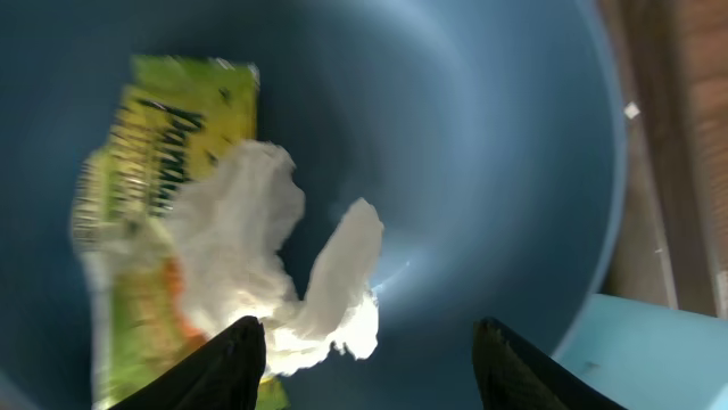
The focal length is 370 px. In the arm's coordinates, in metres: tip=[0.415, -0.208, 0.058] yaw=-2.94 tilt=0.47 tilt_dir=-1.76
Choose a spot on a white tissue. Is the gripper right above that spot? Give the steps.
White tissue: at (233, 216)
Spot straight below the gripper: (349, 309)
Offset right in the picture ~ -0.038 m
Offset up in the picture ~ 0.029 m
Picture right, in the arm's axes = (cos(yaw), sin(yaw)) = (cos(-2.94), sin(-2.94)) = (-0.980, -0.200)
Picture up, in the arm's axes = (-sin(yaw), cos(yaw)) = (0.200, -0.980)
Move = offset right * picture right + offset up * picture up = -0.038 * (-0.980, -0.200) + 0.029 * (0.200, -0.980) = (0.043, -0.021) m
Goal = tip + move = (0.415, -0.208) + (0.043, -0.021) = (0.458, -0.229) m
Length of the move = sqrt(0.043**2 + (-0.021)**2) = 0.048 m
Lined up (within 0.02 m)? 0.048 >= 0.02, so no
